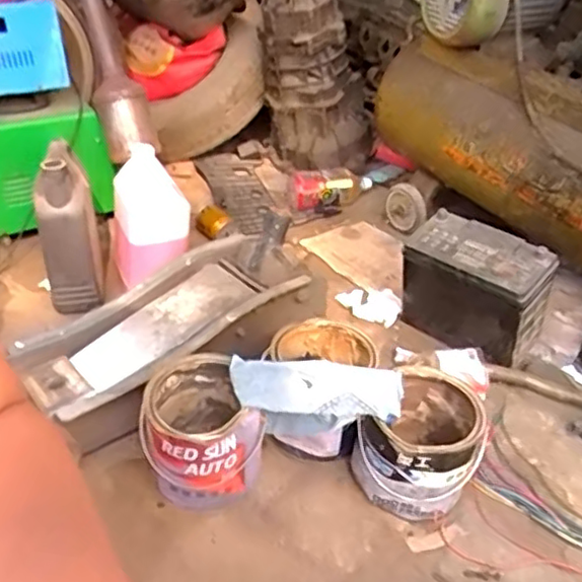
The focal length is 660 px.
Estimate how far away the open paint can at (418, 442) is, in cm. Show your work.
Opposite edges: (457, 378), (379, 507)
True size: about 20.7 cm
Apparent size = sqrt((457 - 379)^2 + (507 - 378)^2) = 151 px
Depth = focal length * true size / apparent size = 660 * 20.7 / 151 = 90.5 cm
